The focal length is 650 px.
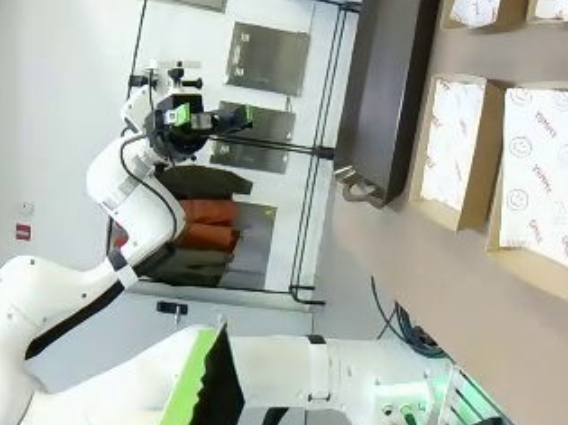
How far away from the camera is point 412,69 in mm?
764

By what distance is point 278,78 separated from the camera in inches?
168.21

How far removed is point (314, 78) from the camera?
4306mm

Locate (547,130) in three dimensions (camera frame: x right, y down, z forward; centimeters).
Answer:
(20.1, -6.2, 47.0)

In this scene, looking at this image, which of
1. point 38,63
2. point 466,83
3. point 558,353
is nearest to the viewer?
point 558,353

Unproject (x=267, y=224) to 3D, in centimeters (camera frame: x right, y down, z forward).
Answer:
(-11.2, 8.1, 443.3)

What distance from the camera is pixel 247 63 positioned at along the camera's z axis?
13.878ft

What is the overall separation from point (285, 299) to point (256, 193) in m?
0.753

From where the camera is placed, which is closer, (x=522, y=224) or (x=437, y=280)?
(x=522, y=224)

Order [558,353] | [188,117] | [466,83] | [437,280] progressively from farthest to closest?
[188,117], [437,280], [466,83], [558,353]

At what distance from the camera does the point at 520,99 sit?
486 millimetres

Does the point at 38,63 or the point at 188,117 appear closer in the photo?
the point at 188,117

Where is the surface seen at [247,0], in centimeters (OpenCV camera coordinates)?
(-26.3, -137.2, 413.5)

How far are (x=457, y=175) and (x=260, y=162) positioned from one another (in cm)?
376.3

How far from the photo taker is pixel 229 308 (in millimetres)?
4437

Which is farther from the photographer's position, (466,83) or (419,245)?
(419,245)

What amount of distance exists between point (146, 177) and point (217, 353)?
876 millimetres

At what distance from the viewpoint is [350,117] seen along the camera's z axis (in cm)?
104.8

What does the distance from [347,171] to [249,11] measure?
337.4 centimetres

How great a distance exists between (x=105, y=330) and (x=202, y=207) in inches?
44.33

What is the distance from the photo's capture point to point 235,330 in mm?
4478

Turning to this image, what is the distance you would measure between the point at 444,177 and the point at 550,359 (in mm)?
239

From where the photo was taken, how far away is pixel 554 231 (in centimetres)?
46.8
